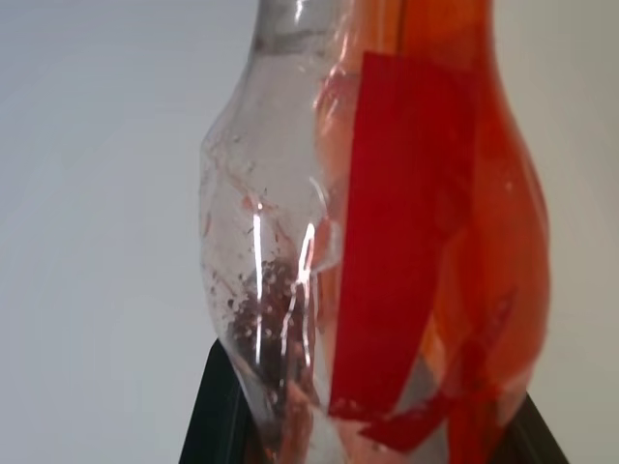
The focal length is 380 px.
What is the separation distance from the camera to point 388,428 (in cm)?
7.3

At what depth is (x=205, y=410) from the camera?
65mm

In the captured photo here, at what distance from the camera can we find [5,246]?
38.2 cm

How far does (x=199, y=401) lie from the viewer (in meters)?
0.067
